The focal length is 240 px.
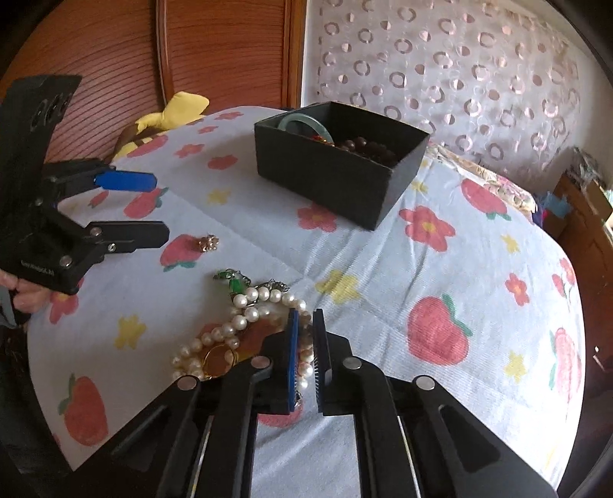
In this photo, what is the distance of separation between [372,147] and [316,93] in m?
2.19

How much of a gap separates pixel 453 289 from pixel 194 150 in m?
0.33

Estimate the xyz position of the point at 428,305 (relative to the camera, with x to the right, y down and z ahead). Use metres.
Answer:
(0.080, 0.031, 0.137)

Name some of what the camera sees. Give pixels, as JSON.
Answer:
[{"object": "pearl necklace", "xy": [230, 330]}]

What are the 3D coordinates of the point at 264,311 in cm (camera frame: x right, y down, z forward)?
(-2.2, 2.8, 12.2)

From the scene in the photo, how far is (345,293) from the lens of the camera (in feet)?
0.47

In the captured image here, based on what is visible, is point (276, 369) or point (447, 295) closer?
point (276, 369)

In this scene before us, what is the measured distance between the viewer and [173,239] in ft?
0.54

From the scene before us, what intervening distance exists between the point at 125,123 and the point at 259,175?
76.7 cm

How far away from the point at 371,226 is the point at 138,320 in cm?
17.8

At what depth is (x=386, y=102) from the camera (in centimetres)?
158.6

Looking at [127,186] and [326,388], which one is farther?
[127,186]

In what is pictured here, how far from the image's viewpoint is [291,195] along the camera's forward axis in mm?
202

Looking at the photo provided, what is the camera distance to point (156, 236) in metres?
0.12

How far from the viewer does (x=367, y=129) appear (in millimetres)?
231

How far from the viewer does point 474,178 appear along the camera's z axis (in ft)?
2.76

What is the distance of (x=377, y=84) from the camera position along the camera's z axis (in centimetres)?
150.7

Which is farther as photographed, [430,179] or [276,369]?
[430,179]
